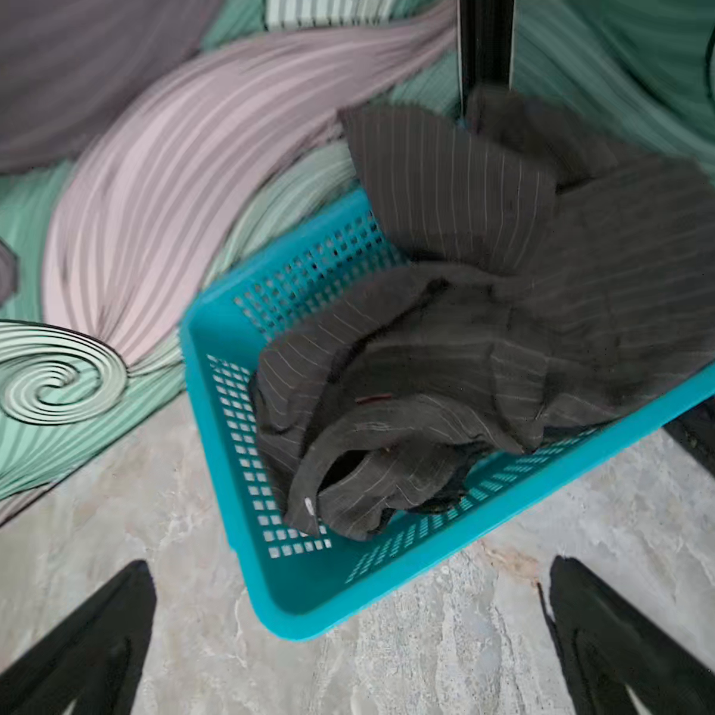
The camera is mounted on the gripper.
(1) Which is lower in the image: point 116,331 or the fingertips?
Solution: The fingertips.
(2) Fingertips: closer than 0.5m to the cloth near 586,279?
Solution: Yes.
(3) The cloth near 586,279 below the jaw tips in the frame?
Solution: No.
